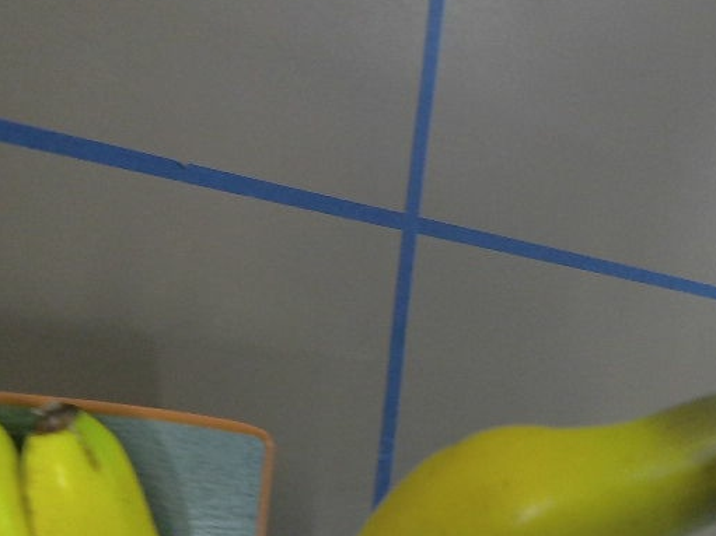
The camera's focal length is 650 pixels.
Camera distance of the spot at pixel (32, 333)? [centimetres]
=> 29.9
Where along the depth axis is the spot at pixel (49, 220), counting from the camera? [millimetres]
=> 304
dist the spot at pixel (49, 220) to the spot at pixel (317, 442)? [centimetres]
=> 17.9
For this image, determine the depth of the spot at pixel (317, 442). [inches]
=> 14.2
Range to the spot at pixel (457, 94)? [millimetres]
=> 406
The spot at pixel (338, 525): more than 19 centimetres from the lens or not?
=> yes
